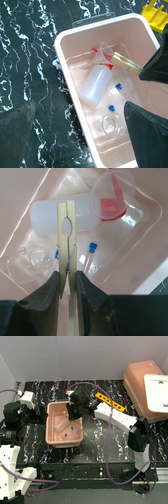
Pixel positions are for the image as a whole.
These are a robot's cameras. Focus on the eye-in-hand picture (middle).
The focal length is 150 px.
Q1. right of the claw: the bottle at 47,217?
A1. no

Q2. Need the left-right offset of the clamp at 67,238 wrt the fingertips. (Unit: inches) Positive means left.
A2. -0.2

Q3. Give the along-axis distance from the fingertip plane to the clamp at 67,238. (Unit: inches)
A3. 0.6

